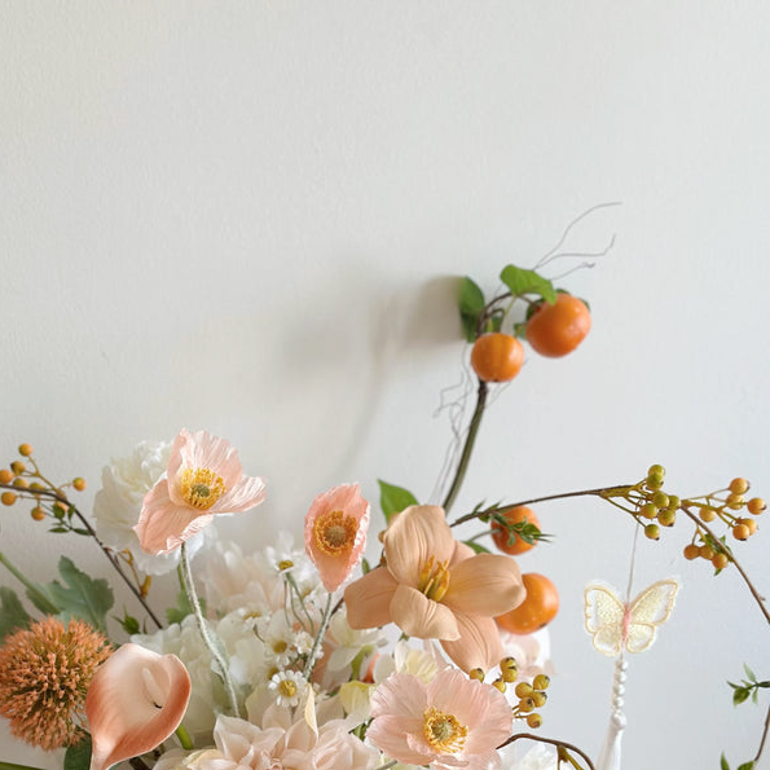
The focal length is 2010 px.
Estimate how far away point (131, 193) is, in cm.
116.3
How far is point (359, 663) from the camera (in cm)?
114.5
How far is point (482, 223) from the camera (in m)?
1.220
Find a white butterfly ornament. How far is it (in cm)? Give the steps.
Position in the image: (627, 616)
Edge pixels: (586, 629), (676, 597)
Size in pixels = √((676 − 586)² + (629 − 597)²) = 96 px
Physical size ≈ 5.3 cm
Distance from the camera = focal length × physical size / size in pixels = 2010 × 5.3 / 96 = 111.0 cm
